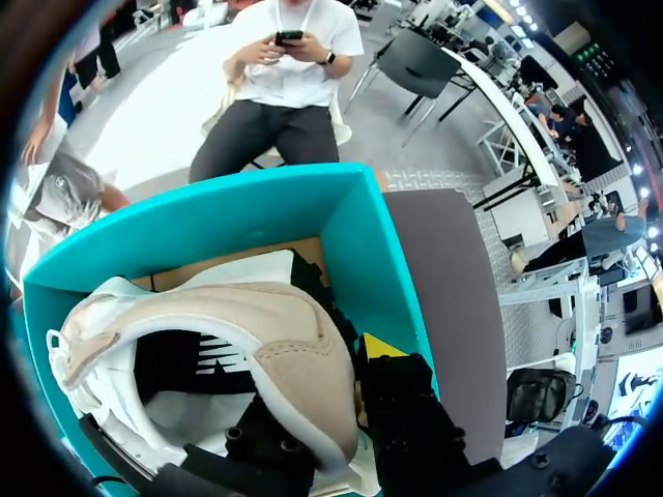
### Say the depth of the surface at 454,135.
182 centimetres.

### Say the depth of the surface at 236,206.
13 centimetres.

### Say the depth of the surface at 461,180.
165 centimetres.

